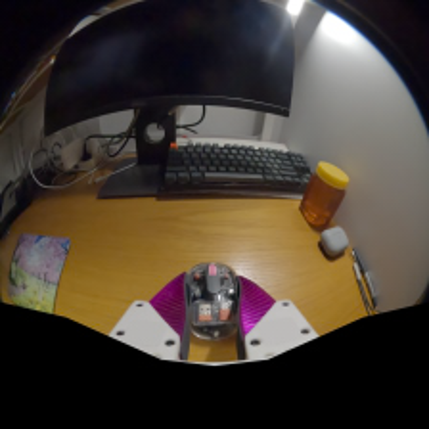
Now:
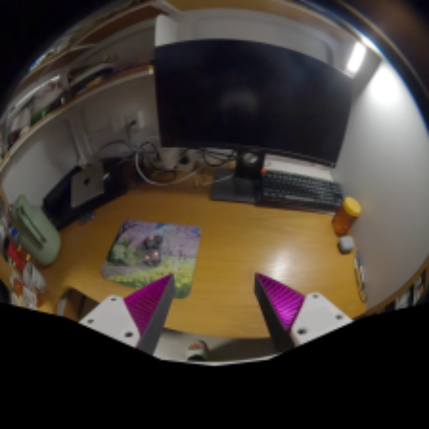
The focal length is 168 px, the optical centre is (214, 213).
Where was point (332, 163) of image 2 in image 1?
[283, 109]
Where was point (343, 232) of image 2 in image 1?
[325, 223]
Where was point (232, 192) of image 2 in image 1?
[127, 184]
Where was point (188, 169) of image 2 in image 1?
[90, 167]
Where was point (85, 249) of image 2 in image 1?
out of view
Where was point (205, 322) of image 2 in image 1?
out of view
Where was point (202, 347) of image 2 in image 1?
hidden
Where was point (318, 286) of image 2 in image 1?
hidden
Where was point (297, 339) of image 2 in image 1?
on the gripper
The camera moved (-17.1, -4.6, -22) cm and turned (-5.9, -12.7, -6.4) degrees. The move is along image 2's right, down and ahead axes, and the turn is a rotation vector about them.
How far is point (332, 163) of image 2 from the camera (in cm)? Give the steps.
Match in image 1: (283, 109)
Lens distortion: too large to triangulate
Depth by eye: about 42.0 cm
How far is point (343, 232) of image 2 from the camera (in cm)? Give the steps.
Match in image 1: (325, 223)
Lens distortion: too large to triangulate
Depth by eye: about 46.0 cm
